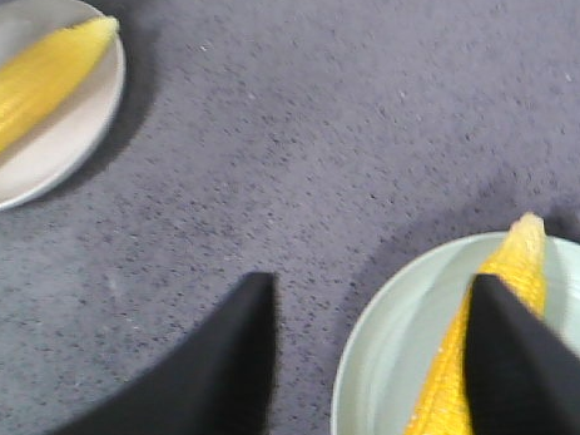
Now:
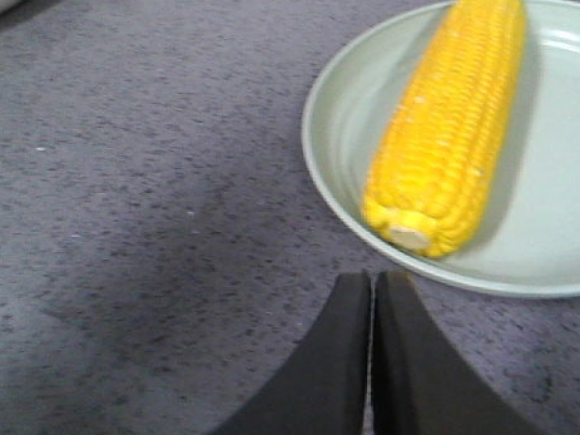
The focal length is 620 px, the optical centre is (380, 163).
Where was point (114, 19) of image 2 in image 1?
[174, 177]
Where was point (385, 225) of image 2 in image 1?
out of view
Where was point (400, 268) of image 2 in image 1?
out of view
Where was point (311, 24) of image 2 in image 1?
[352, 202]
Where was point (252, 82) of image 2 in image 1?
[295, 282]
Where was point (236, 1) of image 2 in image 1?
[283, 160]
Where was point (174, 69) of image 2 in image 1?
[227, 257]
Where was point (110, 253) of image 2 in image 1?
out of view
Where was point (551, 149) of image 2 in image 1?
out of view
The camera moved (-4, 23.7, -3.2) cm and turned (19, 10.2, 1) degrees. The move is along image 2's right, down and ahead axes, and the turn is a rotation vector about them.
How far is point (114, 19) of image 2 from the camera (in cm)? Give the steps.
Same point in image 1: (174, 177)
Lens distortion: small
Without the rotation = (174, 177) rotated by (-19, -10.2, -1) degrees = (23, 409)
Disparity in y = 409 - 19 = 390 px
Pixels from centre = 409 - 163 = 246 px
Depth = (focal length * move down - pixels from centre * move ahead) / disparity = (620 * 23.7 - 246 * (-3.2)) / 390 = (14694 - (-787.2)) / 390 = 15481.2 / 390 = 39.7 cm
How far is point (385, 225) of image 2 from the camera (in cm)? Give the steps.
Same point in image 1: out of view, so can't triangulate
Depth by eye ≈ 24.8 cm
